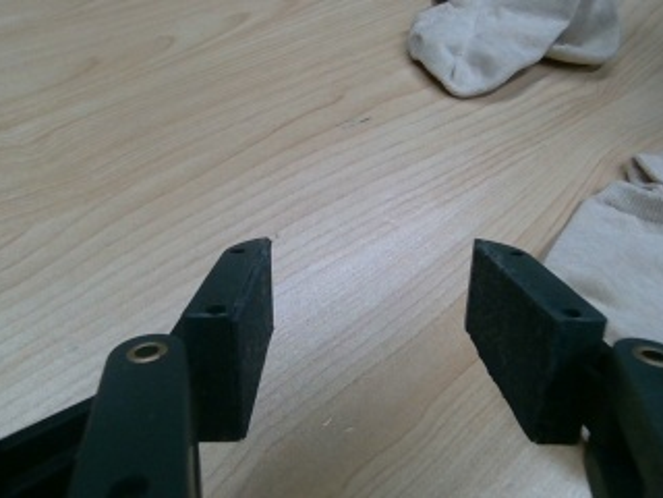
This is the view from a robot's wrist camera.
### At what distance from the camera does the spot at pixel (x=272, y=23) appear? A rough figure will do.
The spot at pixel (x=272, y=23) sits about 27 centimeters away.

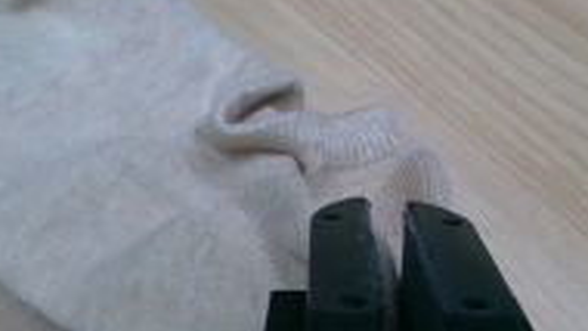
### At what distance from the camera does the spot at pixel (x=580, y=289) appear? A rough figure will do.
The spot at pixel (x=580, y=289) sits about 16 centimeters away.

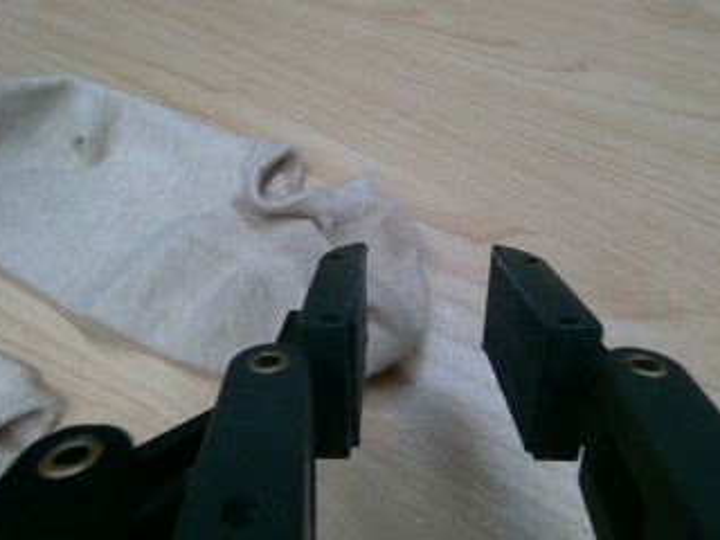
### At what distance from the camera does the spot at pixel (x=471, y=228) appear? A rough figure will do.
The spot at pixel (x=471, y=228) sits about 16 centimeters away.

